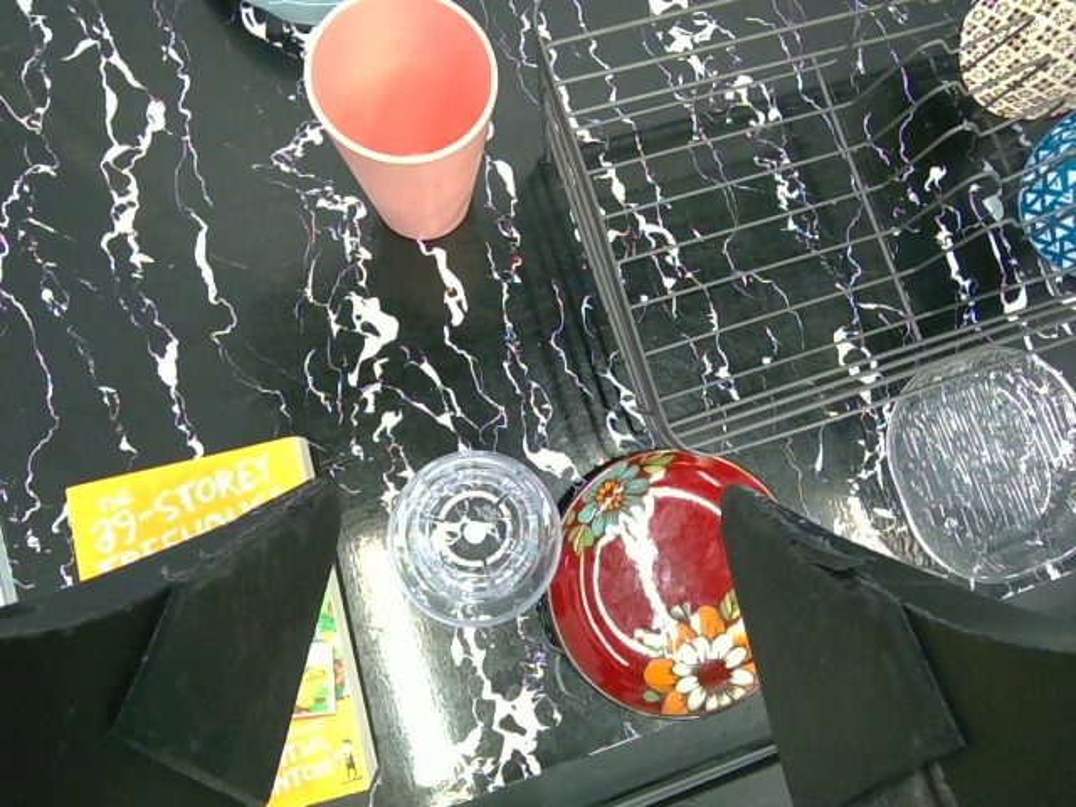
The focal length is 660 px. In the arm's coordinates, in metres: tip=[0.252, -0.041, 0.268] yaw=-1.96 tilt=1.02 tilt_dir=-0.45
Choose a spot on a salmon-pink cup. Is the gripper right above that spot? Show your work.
Salmon-pink cup: at (400, 71)
Spot straight below the gripper: (496, 503)
Offset right in the picture ≈ -0.058 m
Offset up in the picture ≈ 0.224 m
Picture right, in the arm's axes = (cos(yaw), sin(yaw)) = (cos(-1.96), sin(-1.96)) = (-0.379, -0.925)
Picture up, in the arm's axes = (-sin(yaw), cos(yaw)) = (0.925, -0.379)
Move = offset right · picture right + offset up · picture up = -0.058 · (-0.379, -0.925) + 0.224 · (0.925, -0.379) = (0.229, -0.031) m
Goal = tip + move = (0.252, -0.041) + (0.229, -0.031) = (0.481, -0.072) m
Distance to move = √(0.229² + (-0.031)²) = 0.231 m
Lined up (within 0.02 m)? 0.231 ≥ 0.02, so no
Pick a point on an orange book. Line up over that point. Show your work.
Orange book: at (128, 516)
Spot straight below the gripper: (496, 503)
Offset right in the picture ≈ -0.204 m
Offset up in the picture ≈ -0.011 m
Picture right, in the arm's axes = (cos(yaw), sin(yaw)) = (cos(-1.96), sin(-1.96)) = (-0.379, -0.925)
Picture up, in the arm's axes = (-sin(yaw), cos(yaw)) = (0.925, -0.379)
Move = offset right · picture right + offset up · picture up = -0.204 · (-0.379, -0.925) + (-0.011) · (0.925, -0.379) = (0.067, 0.193) m
Goal = tip + move = (0.252, -0.041) + (0.067, 0.193) = (0.319, 0.152) m
Distance to move = √(0.067² + 0.193²) = 0.204 m
Lined up to begin with (within 0.02 m)? 0.204 ≥ 0.02, so no
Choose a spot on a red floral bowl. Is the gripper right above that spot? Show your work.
Red floral bowl: at (644, 609)
Spot straight below the gripper: (496, 503)
Offset right in the picture ≈ 0.092 m
Offset up in the picture ≈ -0.063 m
Picture right, in the arm's axes = (cos(yaw), sin(yaw)) = (cos(-1.96), sin(-1.96)) = (-0.379, -0.925)
Picture up, in the arm's axes = (-sin(yaw), cos(yaw)) = (0.925, -0.379)
Move = offset right · picture right + offset up · picture up = 0.092 · (-0.379, -0.925) + (-0.063) · (0.925, -0.379) = (-0.093, -0.061) m
Goal = tip + move = (0.252, -0.041) + (-0.093, -0.061) = (0.159, -0.102) m
Distance to move = √((-0.093)² + (-0.061)²) = 0.111 m
Lined up (within 0.02 m)? 0.111 ≥ 0.02, so no
